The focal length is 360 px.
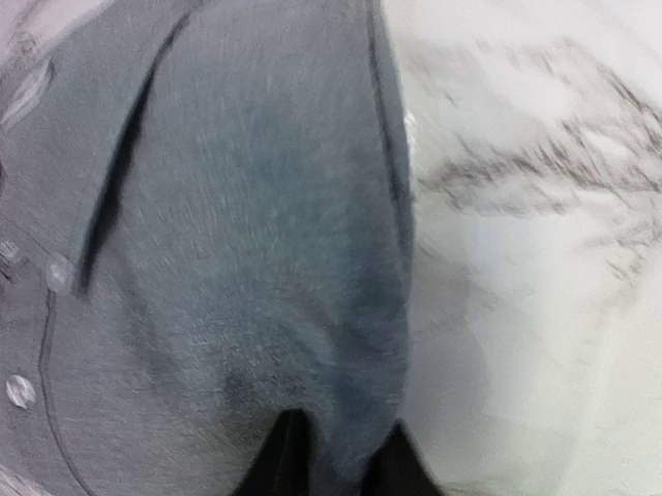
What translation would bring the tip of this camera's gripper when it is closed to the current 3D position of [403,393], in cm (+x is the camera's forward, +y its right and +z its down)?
(0.9, 2.4, -0.6)

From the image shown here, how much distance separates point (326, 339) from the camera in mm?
95

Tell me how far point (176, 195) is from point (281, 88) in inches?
1.87

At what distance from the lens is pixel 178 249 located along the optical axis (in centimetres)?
10.5

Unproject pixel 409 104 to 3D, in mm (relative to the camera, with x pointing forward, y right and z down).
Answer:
(106, 28, -45)

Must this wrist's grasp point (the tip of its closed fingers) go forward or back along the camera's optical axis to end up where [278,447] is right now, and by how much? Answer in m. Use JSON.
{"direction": "back", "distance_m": 0.021}

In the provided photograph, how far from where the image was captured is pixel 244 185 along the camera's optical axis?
0.337 ft

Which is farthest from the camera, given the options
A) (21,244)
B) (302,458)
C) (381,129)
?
(21,244)

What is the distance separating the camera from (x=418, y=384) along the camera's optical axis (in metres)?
0.102

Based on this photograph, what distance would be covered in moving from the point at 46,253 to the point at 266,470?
4.88 inches

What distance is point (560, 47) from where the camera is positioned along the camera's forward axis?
0.092 meters

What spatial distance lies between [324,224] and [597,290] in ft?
0.291

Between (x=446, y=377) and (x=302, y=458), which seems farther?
(x=446, y=377)

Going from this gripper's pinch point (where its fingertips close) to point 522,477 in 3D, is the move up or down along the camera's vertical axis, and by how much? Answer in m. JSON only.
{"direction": "down", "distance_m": 0.028}

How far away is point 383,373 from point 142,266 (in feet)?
0.270

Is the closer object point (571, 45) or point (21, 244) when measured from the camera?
point (571, 45)

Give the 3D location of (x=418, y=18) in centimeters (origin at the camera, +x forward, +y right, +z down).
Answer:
(10.6, 3.4, -8.1)

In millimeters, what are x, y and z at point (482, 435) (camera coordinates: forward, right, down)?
(96, 52, 61)

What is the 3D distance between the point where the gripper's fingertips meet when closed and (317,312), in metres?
0.034

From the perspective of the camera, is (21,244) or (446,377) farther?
(21,244)

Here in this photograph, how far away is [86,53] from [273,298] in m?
0.141

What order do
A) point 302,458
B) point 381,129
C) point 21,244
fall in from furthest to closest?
point 21,244 > point 381,129 > point 302,458

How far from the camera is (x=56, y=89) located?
0.401ft

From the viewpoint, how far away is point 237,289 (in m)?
0.101

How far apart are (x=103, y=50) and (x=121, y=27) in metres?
0.012

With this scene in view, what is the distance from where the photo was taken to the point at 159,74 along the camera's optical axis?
11.1 centimetres

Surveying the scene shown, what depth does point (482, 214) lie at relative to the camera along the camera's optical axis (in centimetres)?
10.0
